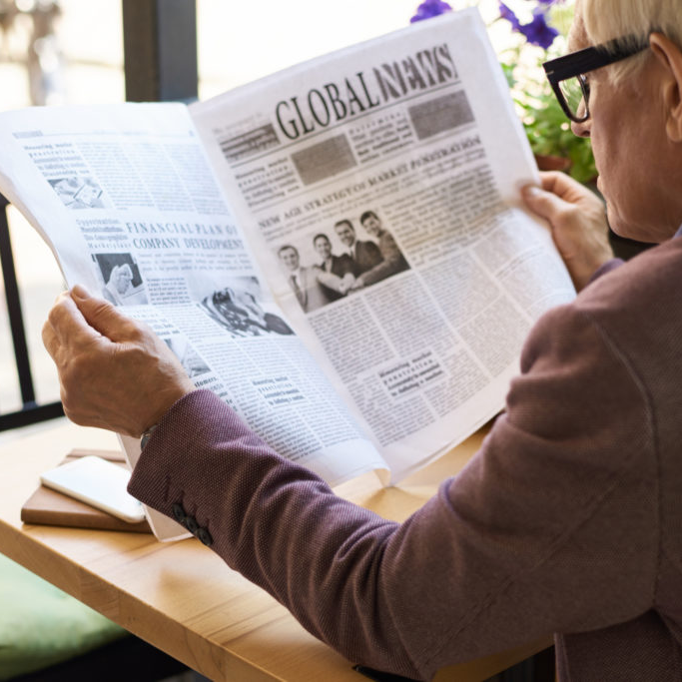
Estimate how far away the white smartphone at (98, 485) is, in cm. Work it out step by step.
Edges: (42, 474), (145, 519)
Actual span across the view ~ 10.0 cm
Span in pixels = sqrt((145 - 42)**2 + (519 - 474)**2) = 112 px
Focal length ~ 1030 px
Depth = focal length * actual span / span in pixels = 1030 * 10.0 / 112 = 92.0 cm
